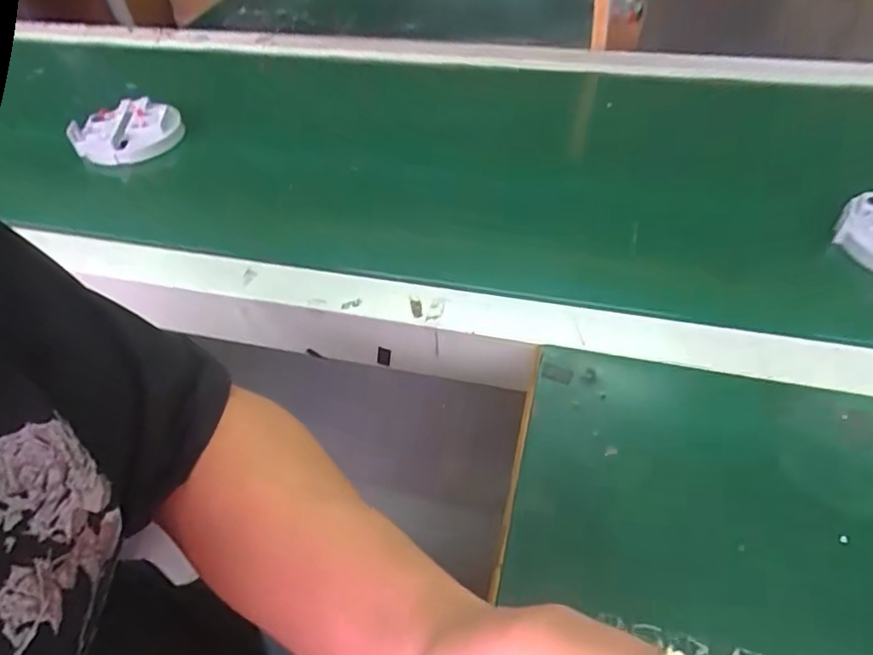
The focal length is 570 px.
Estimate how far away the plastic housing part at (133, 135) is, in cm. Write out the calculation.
Opposite edges: (76, 153), (180, 112)
True size ≈ 11.7 cm
Size in pixels = √((180 − 76)² + (153 − 112)²) = 112 px
Distance = focal length × true size / size in pixels = 570 × 11.7 / 112 = 59.5 cm
